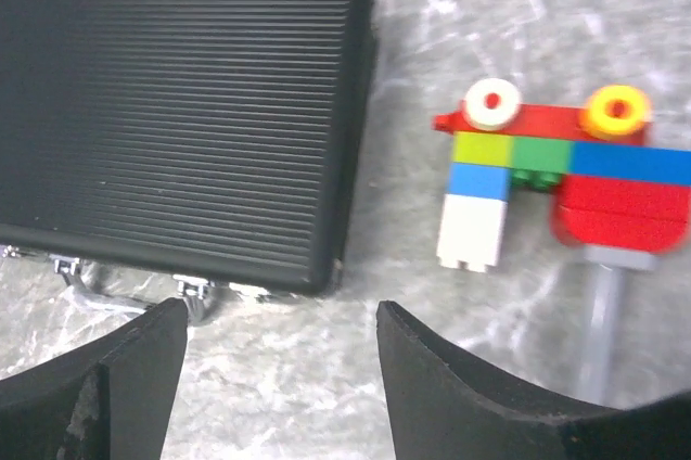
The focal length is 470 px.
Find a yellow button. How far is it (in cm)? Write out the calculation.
Location: (615, 116)
Edges: (607, 86), (622, 135)
Apparent size = √((622 - 607)² + (135 - 86)²) = 51 px
True size ≈ 2.9 cm
Distance = focal length · true size / apparent size = 470 · 2.9 / 51 = 26.7 cm
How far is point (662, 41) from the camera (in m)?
0.307
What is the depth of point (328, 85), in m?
0.288
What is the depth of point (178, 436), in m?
0.343
